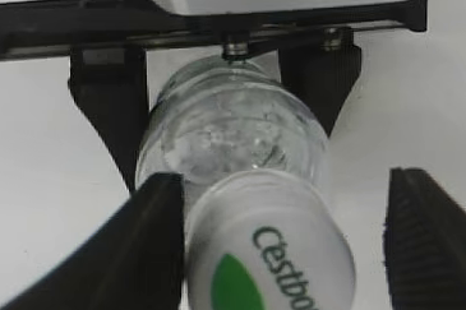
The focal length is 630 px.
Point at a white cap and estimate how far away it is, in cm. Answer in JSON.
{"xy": [271, 265], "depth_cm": 10.6}
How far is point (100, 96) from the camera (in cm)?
18.4
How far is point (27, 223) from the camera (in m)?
0.268
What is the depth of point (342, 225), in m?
0.278
